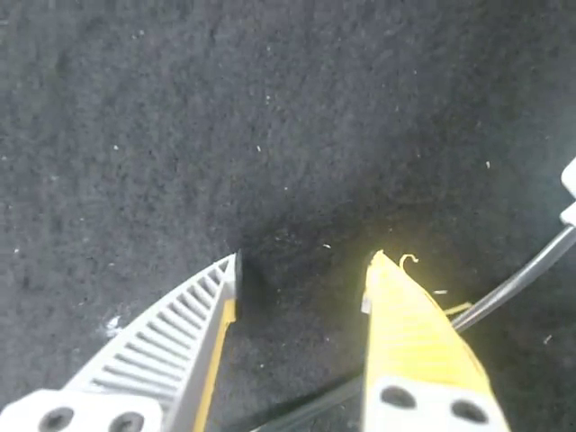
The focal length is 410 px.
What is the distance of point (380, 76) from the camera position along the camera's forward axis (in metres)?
0.116

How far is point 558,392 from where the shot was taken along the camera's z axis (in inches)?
5.18

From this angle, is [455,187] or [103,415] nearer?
[103,415]

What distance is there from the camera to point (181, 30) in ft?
0.373

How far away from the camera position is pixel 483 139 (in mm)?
120

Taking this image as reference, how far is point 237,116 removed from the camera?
0.118m

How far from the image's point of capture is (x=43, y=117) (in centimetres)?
11.7

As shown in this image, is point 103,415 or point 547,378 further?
point 547,378

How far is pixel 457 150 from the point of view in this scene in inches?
4.73

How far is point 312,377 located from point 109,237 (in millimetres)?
77

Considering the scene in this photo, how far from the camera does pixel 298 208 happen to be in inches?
4.80

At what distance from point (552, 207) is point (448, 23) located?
0.062 metres

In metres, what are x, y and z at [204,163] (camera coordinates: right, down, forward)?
(-0.021, -0.014, 0.119)

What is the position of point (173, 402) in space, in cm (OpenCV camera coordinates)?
(-1.9, 3.5, 7.4)

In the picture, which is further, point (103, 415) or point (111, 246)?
point (111, 246)

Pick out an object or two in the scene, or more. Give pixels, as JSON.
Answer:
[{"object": "black cable", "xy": [513, 286]}]

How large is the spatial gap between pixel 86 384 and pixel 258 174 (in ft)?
0.223

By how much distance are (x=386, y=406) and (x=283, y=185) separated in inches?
2.63
